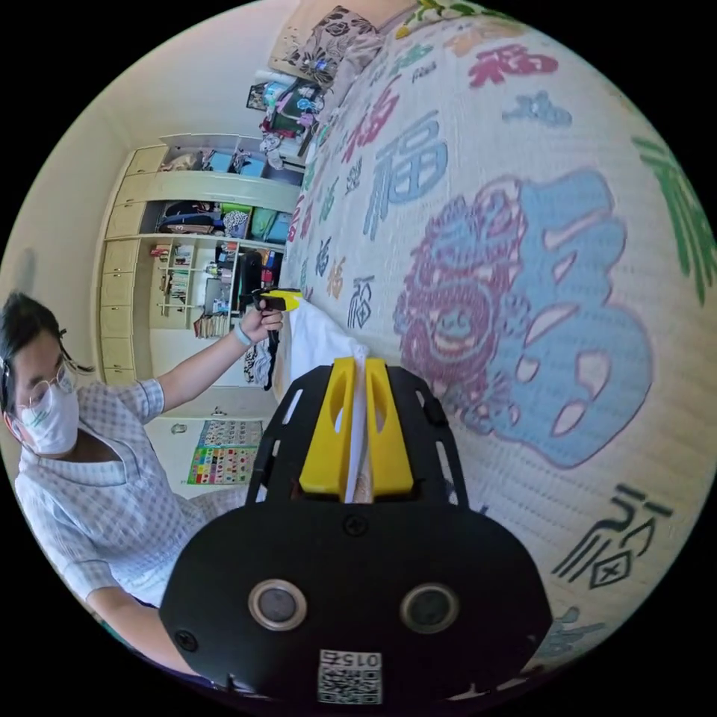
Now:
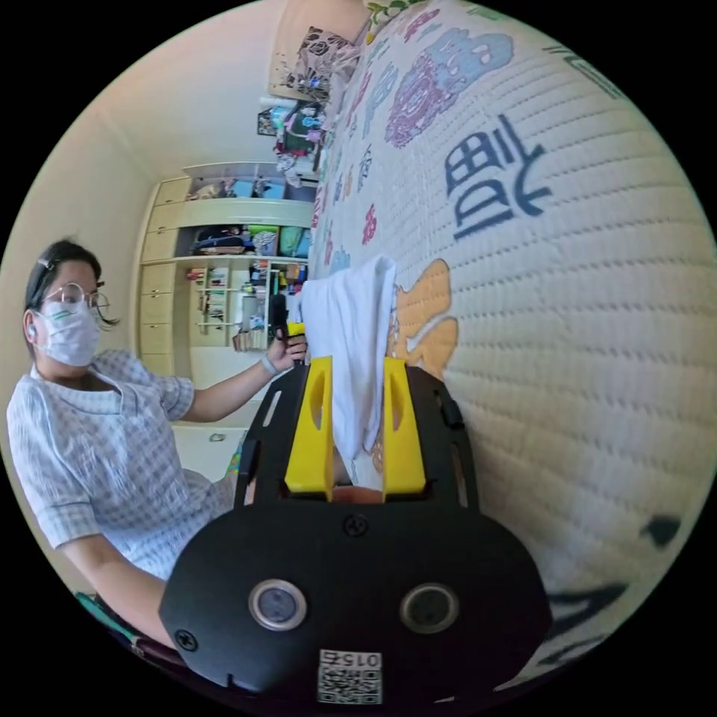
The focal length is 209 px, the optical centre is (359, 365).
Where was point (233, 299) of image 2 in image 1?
[196, 279]
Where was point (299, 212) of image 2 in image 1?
[275, 194]
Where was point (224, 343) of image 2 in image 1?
[185, 325]
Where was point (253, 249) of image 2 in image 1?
[223, 228]
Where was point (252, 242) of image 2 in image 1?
[222, 221]
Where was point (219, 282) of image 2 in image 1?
[184, 261]
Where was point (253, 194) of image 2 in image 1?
[230, 168]
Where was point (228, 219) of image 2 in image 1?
[200, 194]
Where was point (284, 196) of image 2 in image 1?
[263, 174]
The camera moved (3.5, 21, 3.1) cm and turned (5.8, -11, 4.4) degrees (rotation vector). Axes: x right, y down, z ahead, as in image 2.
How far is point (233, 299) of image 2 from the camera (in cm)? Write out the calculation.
Match in image 1: (196, 279)
Lens distortion: too large to triangulate
Depth ≈ 260.7 cm
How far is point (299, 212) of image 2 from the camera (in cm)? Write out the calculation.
Match in image 1: (275, 194)
Lens distortion: too large to triangulate
Depth ≈ 218.0 cm
